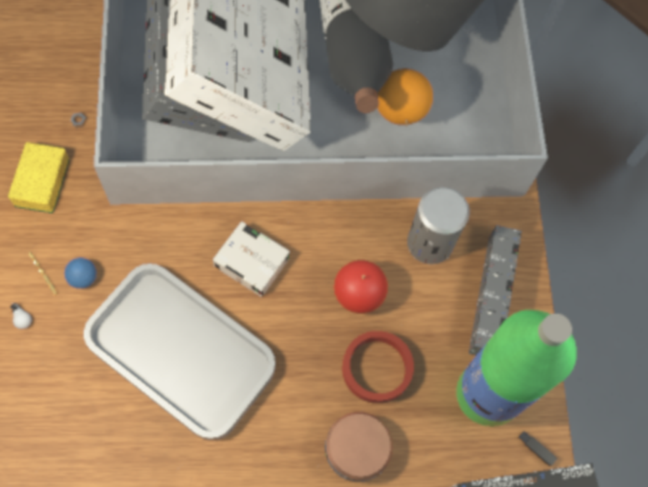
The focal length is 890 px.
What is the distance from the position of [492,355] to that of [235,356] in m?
0.365

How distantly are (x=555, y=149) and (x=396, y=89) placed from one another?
126.7 cm

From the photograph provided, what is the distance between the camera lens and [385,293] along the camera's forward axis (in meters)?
1.184

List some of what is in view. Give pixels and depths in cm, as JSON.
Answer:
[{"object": "bottle", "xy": [516, 368], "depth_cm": 95.0}, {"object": "box", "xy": [495, 285], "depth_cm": 119.8}, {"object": "tray", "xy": [180, 351], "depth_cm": 118.6}]

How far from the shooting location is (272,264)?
1211mm

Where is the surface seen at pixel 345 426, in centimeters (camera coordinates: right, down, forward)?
(2.7, 23.2, 112.8)

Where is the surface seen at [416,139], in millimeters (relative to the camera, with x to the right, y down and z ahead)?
(137, -154, 1322)

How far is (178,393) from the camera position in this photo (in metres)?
1.165

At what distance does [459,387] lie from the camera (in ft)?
3.824

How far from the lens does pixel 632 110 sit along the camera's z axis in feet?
7.991

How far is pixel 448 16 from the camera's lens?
46.70 inches

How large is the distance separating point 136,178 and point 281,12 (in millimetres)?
315

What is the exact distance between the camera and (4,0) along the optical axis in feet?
4.537

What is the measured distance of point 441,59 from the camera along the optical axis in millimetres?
1377
